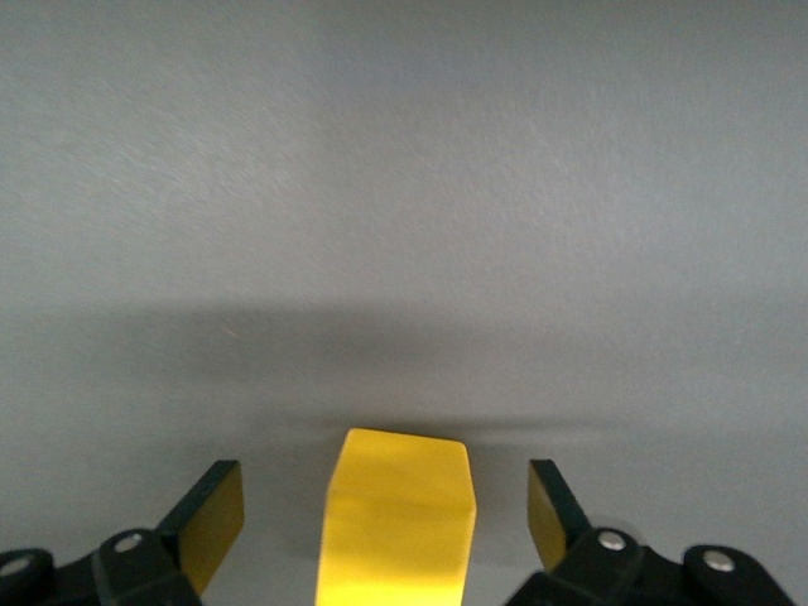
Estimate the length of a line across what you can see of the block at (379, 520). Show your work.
Real size ≈ 4.9 cm
Endpoints: (325, 515), (474, 531)
Apparent size = √((474 − 325)² + (531 − 515)²) = 150 px
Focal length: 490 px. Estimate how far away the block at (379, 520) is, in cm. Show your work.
Depth = focal length × real size ÷ apparent size = 490 × 4.9 ÷ 150 = 16.0 cm
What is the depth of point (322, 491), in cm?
21.1
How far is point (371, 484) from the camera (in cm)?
16.2
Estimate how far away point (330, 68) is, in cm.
18.7
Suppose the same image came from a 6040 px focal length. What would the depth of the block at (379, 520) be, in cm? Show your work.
Depth = focal length × real size ÷ apparent size = 6040 × 4.9 ÷ 150 = 197.3 cm
